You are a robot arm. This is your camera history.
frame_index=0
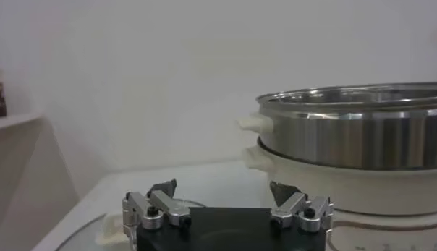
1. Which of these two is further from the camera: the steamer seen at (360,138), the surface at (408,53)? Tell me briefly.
The surface at (408,53) is further.
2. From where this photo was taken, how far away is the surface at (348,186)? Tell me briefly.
It's about 283 mm away.
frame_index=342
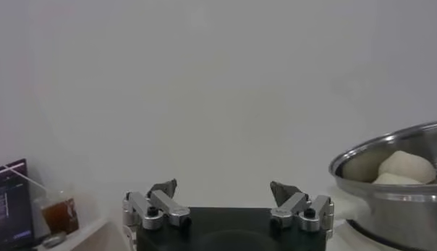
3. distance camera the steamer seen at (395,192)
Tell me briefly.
I'd estimate 253 mm.
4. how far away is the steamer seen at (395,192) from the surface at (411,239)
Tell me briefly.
I get 54 mm.
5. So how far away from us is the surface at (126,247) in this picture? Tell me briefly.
It's 724 mm away.
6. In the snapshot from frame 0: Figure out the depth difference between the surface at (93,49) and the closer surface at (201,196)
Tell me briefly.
Close to 111 mm.
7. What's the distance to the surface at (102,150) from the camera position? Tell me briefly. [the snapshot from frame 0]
732 mm, roughly.
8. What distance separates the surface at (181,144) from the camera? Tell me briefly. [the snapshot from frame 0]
About 741 mm.
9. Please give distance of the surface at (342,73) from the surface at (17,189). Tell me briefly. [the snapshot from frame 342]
About 1014 mm, straight-line.
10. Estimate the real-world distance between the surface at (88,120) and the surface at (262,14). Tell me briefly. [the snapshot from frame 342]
About 600 mm, straight-line.
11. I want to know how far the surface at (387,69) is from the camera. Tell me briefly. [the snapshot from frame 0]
That's 720 mm.
